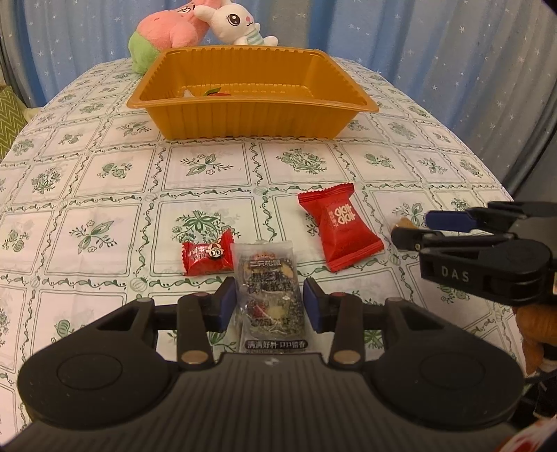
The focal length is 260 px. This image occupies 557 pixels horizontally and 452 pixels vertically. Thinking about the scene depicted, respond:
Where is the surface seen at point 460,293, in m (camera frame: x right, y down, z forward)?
(0.167, 0.065, 0.178)

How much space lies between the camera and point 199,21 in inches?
15.35

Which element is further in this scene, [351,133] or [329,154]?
[351,133]

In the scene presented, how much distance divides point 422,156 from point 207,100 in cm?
29.4

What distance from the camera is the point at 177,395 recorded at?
0.045 meters

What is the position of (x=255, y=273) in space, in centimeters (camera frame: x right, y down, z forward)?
(-0.9, 3.1, 15.0)

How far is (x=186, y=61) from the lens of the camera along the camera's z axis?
0.338 metres

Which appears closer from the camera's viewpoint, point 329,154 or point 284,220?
point 284,220

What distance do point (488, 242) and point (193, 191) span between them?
0.232 m

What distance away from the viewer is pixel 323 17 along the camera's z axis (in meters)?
0.617

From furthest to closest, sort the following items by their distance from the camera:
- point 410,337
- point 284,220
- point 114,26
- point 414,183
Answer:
point 114,26, point 414,183, point 284,220, point 410,337

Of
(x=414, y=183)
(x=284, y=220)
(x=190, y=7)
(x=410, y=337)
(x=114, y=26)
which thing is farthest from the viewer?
(x=114, y=26)

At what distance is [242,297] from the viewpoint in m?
0.141

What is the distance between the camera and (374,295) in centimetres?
17.4

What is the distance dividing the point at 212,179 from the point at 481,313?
0.924ft

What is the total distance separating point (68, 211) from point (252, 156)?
0.196m

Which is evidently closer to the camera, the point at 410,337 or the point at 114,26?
the point at 410,337

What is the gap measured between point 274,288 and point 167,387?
100mm

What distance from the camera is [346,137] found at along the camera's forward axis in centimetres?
31.7

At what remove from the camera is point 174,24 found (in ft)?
1.149

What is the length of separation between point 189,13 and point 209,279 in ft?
1.675

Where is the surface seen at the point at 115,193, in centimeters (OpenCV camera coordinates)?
(-14.7, -2.5, 21.2)

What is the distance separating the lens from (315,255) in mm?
193
